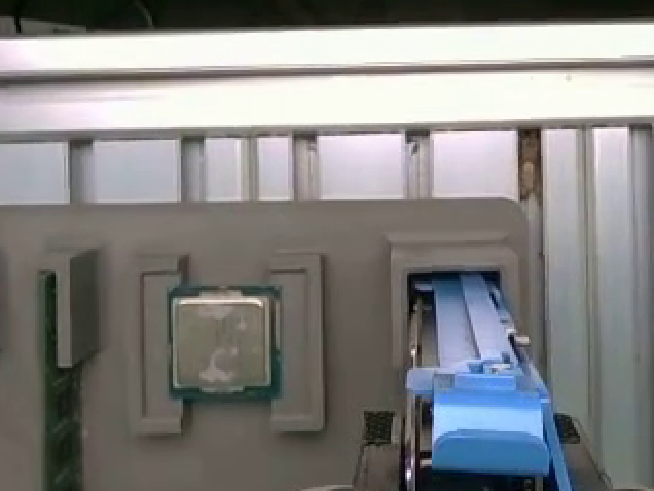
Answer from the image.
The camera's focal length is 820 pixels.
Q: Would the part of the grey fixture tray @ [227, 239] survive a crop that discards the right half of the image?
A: yes
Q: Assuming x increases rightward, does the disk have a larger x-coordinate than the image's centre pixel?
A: yes
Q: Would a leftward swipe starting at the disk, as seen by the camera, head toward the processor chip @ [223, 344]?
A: yes
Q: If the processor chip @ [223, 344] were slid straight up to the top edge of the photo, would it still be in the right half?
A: no
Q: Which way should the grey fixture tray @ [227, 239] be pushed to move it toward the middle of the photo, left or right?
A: right
